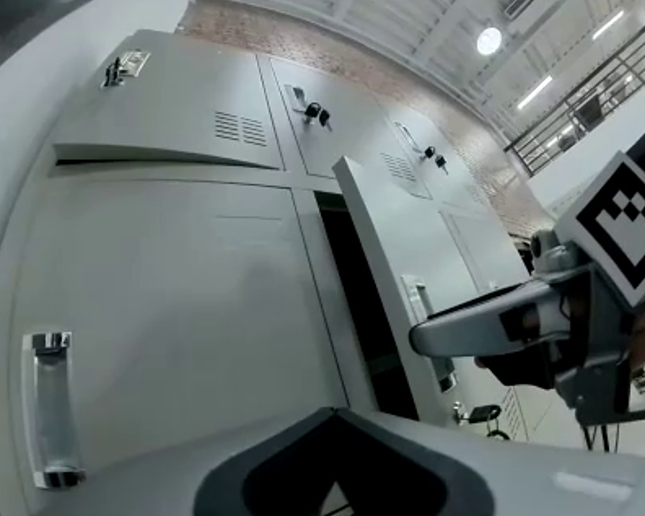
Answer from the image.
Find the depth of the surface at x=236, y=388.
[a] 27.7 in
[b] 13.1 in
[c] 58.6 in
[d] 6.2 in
d
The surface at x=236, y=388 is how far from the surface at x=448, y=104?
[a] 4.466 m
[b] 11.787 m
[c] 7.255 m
a
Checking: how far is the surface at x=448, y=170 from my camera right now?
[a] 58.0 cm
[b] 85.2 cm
a
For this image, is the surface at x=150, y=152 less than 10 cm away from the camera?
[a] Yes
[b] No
b
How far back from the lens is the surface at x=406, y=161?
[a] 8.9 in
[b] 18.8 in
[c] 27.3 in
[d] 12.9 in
b
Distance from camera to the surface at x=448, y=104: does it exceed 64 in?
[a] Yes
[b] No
a
